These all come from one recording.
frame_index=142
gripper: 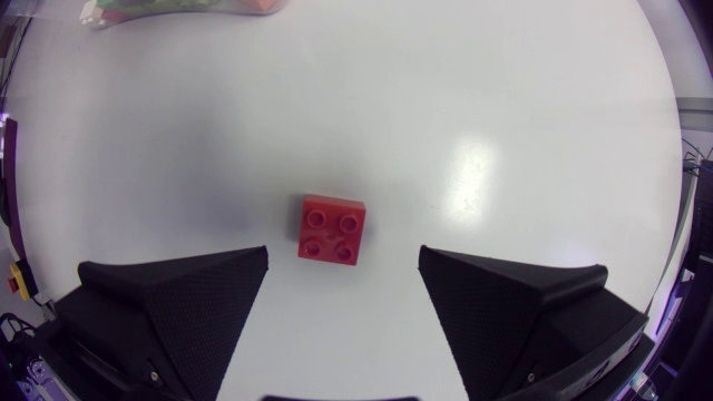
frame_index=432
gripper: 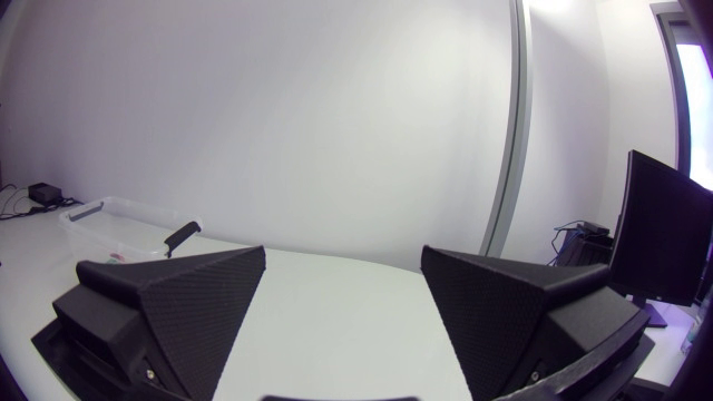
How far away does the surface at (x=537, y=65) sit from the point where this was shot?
About 30.3 inches
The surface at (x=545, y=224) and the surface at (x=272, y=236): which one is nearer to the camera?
The surface at (x=272, y=236)
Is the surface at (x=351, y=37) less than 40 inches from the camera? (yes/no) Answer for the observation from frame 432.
Yes
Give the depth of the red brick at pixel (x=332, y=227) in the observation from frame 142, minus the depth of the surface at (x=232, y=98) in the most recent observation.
-21.1 inches
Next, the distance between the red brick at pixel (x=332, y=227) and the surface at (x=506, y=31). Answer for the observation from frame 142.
About 7.0 inches
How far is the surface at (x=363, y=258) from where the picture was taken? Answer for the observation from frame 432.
About 33.0 inches
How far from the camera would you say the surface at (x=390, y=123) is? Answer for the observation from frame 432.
About 29.6 inches
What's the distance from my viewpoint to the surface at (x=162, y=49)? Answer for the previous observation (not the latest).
About 5.1 inches
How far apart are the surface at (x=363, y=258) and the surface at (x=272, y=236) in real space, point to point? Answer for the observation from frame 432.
About 12.3 inches
